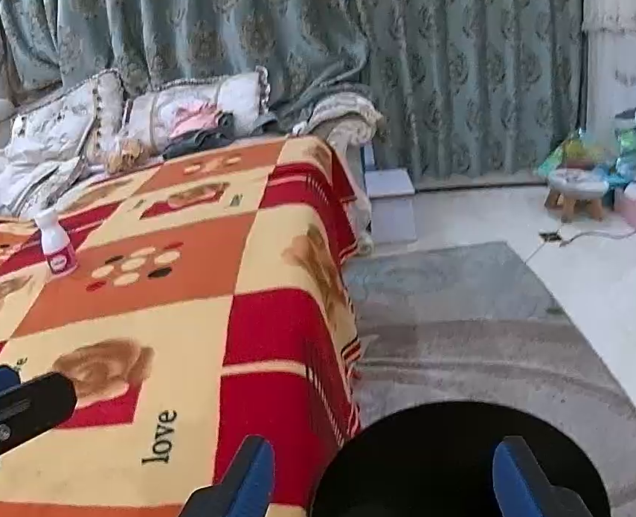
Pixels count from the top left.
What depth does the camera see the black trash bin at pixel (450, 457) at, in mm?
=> 345 mm.
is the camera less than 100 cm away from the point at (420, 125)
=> No.
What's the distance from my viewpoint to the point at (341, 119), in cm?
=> 140.8 cm.
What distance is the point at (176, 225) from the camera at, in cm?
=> 75.2 cm.
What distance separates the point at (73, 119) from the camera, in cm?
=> 186.3 cm.
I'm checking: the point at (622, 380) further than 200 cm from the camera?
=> No.
